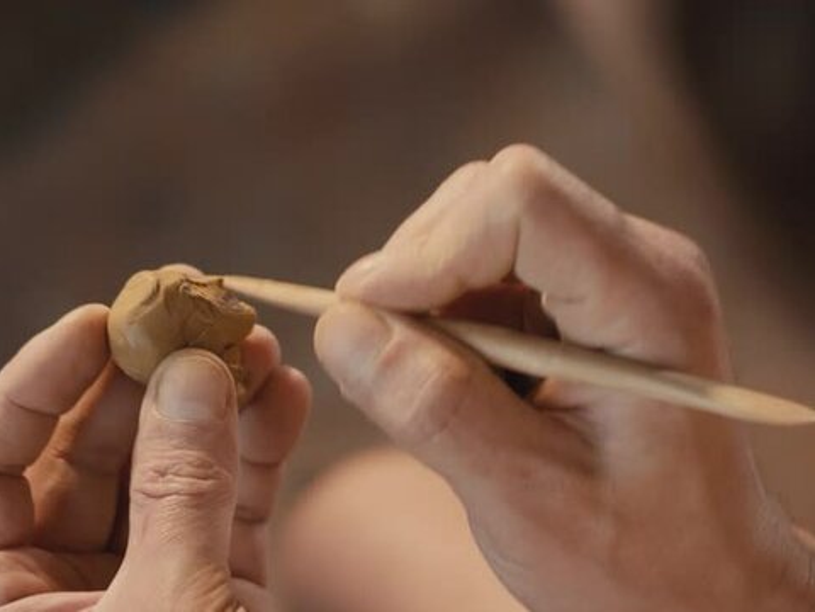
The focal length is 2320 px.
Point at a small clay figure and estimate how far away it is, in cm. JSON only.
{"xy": [177, 322], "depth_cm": 54.5}
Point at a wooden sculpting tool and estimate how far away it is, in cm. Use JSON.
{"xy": [561, 357], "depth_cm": 49.6}
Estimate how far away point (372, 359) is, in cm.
51.5
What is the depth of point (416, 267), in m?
0.51
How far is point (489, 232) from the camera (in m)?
0.50
